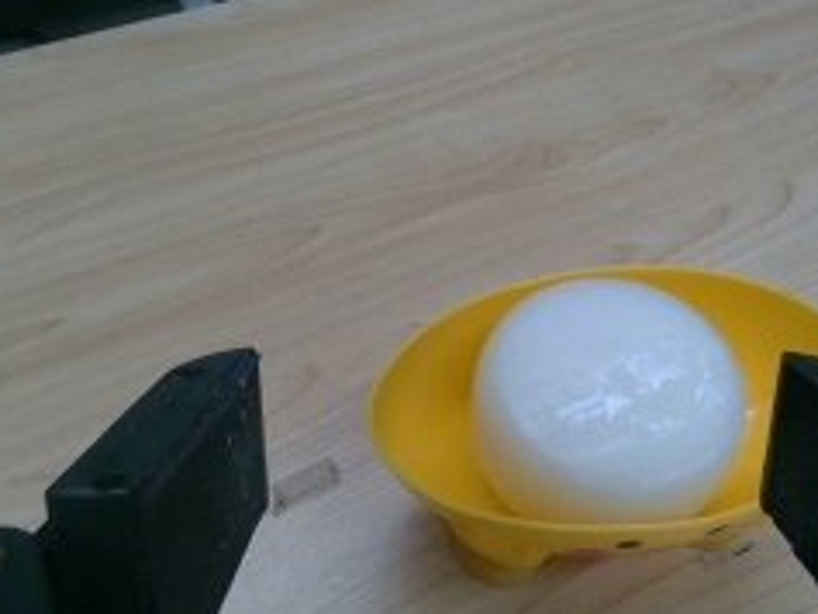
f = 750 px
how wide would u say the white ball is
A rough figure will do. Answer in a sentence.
The width across the white ball works out to 6 centimeters.
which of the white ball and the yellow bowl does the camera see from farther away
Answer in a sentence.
Between the yellow bowl and the white ball, the one that lies farther from the camera is the yellow bowl.
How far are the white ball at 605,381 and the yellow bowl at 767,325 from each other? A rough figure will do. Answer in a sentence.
The white ball at 605,381 and the yellow bowl at 767,325 are 6 centimeters apart.
